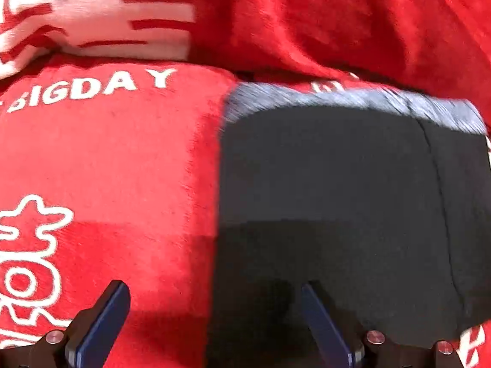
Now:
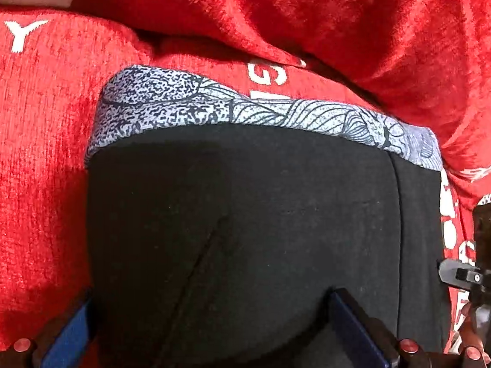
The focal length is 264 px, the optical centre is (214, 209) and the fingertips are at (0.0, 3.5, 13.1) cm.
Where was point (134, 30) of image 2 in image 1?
[232, 71]
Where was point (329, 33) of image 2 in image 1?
[358, 47]
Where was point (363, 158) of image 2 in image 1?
[393, 129]
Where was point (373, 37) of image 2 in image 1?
[387, 39]
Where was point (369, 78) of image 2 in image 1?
[405, 75]
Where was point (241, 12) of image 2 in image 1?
[296, 48]
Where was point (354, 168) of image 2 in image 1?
[386, 139]
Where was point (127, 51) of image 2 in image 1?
[230, 84]
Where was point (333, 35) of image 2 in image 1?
[361, 47]
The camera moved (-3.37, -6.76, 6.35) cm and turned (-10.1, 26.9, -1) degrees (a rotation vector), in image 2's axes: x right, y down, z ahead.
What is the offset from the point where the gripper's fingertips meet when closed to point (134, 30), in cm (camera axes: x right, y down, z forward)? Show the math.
Same point in image 1: (232, 71)
Lens distortion: too large to triangulate
Depth by eye: about 14.1 cm
Right of the camera: about -5.4 cm
Down from the camera: about -12.1 cm
Offset = (right, down, depth) - fingertips = (-5.4, -12.1, 14.1) - (0.0, 3.5, 13.1) = (-5.4, -15.6, 1.0) cm
Between the fingers? no
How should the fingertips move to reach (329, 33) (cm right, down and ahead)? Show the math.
Same point in image 1: (358, 47)
Lens distortion: too large to triangulate
Depth by eye: about 14.6 cm
Right of the camera: about 8.4 cm
Down from the camera: about -12.8 cm
Offset = (right, down, depth) - fingertips = (8.4, -12.8, 14.6) - (0.0, 3.5, 13.1) = (8.4, -16.3, 1.5) cm
Between the fingers? no
